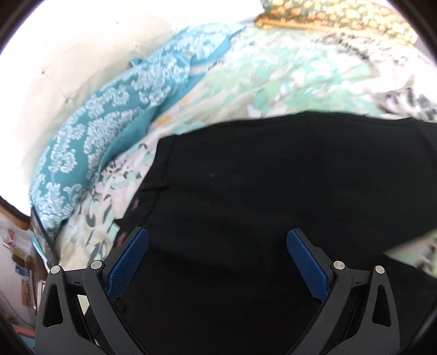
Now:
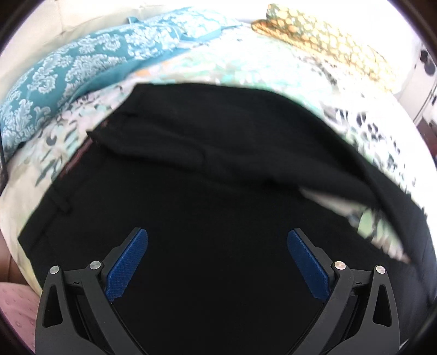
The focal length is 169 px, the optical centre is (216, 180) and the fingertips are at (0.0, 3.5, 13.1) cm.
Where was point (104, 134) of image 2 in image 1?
[136, 222]
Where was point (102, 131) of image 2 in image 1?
[133, 217]
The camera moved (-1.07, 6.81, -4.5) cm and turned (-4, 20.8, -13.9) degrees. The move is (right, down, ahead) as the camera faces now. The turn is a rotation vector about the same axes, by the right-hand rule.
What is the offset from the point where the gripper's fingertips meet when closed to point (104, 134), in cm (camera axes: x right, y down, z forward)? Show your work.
Same point in image 1: (136, 222)
Lens distortion: too large to triangulate
Depth by eye ≈ 18.0 cm
Right of the camera ≈ -14.6 cm
Down from the camera ≈ -6.1 cm
From the fingertips = (right, down, depth) - fingertips = (-14.6, -6.1, 18.0) - (0.0, 3.5, 13.1) = (-14.6, -9.6, 4.9) cm
If I closed now, would that point be between the fingertips? no
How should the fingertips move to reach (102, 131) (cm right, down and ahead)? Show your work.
Same point in image 1: (133, 217)
Lens distortion: too large to triangulate
Depth by eye ≈ 18.5 cm
Right of the camera ≈ -15.5 cm
Down from the camera ≈ -6.7 cm
From the fingertips = (right, down, depth) - fingertips = (-15.5, -6.7, 18.5) - (0.0, 3.5, 13.1) = (-15.5, -10.2, 5.4) cm
If I closed now, would that point be between the fingertips? no
